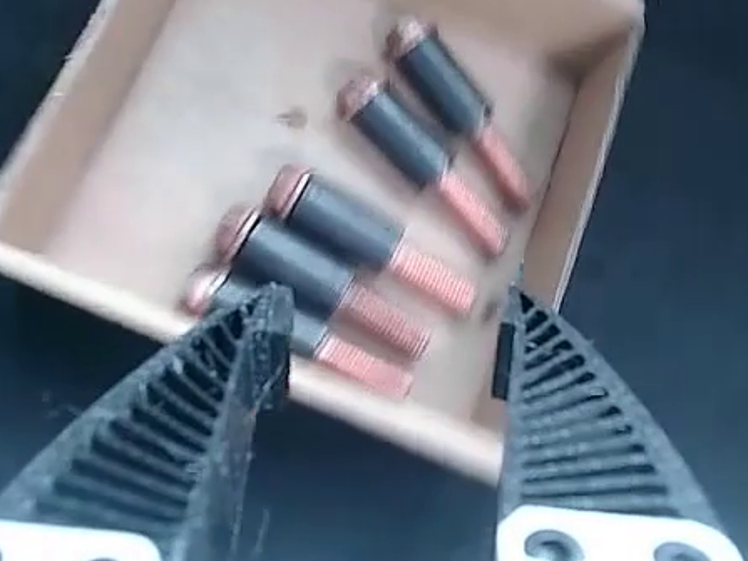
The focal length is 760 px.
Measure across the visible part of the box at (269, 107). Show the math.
True size ≈ 17.6 cm
Endpoints: (86, 28), (577, 240)
Size in the image = √((577 - 86)² + (240 - 28)²) = 535 px
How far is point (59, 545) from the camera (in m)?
0.074
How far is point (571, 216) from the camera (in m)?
0.263
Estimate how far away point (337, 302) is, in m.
0.252
